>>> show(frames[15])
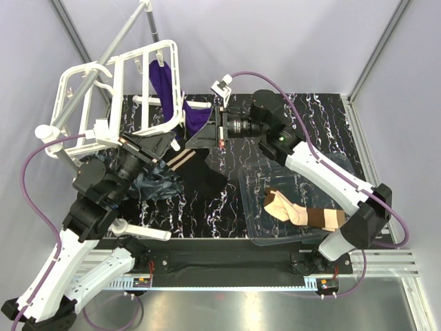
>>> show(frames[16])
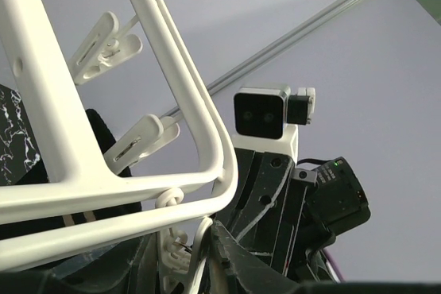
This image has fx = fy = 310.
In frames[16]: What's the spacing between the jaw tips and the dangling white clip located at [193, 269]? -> about 0.9 inches
